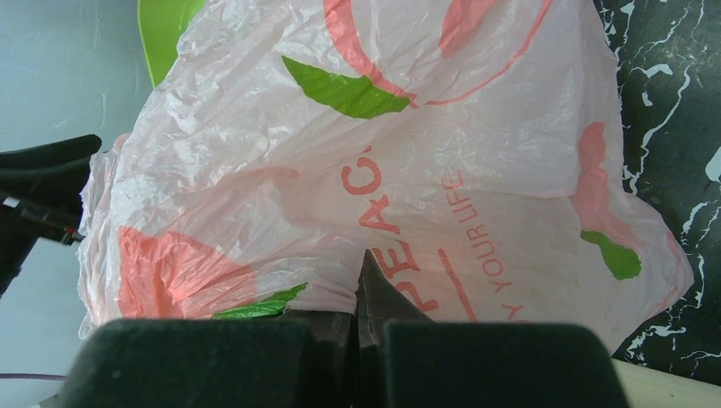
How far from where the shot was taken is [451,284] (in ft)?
0.518

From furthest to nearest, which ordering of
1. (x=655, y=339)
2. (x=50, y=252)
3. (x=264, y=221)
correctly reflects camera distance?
(x=50, y=252) > (x=655, y=339) > (x=264, y=221)

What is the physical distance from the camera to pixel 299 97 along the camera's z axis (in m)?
0.156

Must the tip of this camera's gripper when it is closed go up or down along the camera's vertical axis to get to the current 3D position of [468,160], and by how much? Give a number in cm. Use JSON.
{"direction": "up", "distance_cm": 4.1}

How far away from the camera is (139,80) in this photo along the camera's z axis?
0.664m

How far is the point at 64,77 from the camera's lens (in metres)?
0.584

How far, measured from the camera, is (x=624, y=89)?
11.01 inches

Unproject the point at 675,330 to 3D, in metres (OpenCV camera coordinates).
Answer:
(0.254, 0.099, 0.295)

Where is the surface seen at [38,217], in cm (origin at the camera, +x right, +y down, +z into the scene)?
(-24.8, 0.7, 28.1)

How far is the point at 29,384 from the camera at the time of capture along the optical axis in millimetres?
702

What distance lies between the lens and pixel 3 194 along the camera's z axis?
265 millimetres

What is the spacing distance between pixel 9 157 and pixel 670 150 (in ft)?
1.771

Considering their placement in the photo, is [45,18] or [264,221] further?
[45,18]

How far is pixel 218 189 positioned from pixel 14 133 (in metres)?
0.631

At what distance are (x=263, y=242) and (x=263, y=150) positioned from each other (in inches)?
1.52

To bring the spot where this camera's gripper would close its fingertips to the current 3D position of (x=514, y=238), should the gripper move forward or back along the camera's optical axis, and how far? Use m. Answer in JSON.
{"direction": "forward", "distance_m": 0.020}

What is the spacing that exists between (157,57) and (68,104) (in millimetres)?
161

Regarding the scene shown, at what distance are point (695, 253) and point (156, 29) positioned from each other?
0.765m

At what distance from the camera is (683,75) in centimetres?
25.6

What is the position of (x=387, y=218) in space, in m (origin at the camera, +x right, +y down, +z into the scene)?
(0.011, 0.004, 0.159)

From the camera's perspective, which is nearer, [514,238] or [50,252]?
[514,238]

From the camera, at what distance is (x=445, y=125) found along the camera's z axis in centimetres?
16.7

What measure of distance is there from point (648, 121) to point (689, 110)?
2.4cm

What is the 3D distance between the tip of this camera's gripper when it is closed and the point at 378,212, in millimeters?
22

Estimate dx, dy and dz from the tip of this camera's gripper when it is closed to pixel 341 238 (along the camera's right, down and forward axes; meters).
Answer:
(-0.006, -0.006, 0.003)

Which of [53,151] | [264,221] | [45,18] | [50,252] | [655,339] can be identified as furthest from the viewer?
[50,252]

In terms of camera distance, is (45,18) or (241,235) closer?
(241,235)
